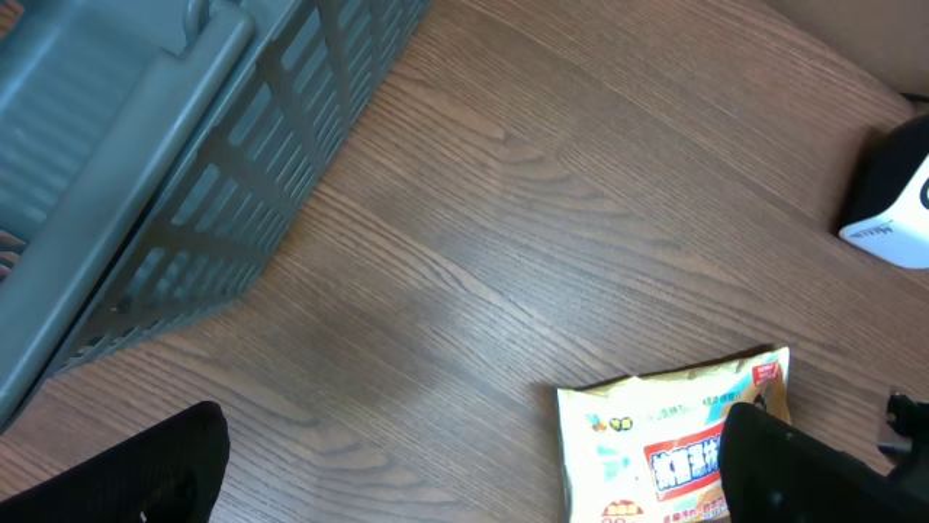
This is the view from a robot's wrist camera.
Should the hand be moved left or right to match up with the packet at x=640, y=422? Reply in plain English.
Relative to the gripper, the packet at x=640, y=422 is on the right.

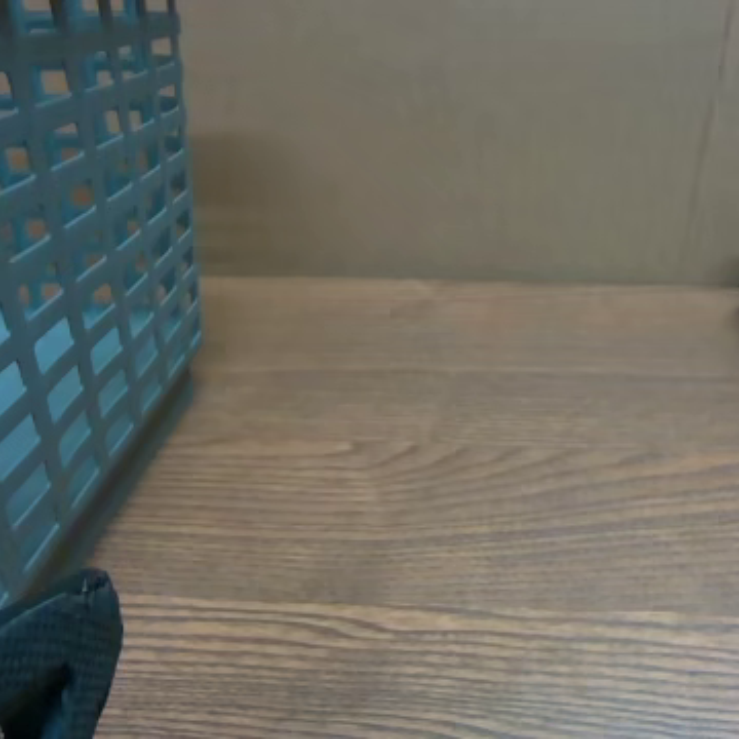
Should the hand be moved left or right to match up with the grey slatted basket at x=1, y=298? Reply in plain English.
Relative to the gripper, the grey slatted basket at x=1, y=298 is on the left.

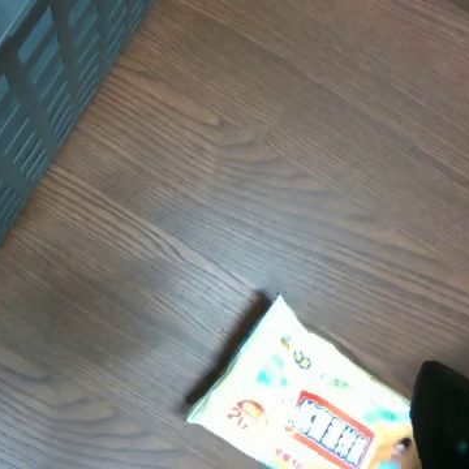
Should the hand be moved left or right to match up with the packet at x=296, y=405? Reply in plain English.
Relative to the gripper, the packet at x=296, y=405 is on the right.

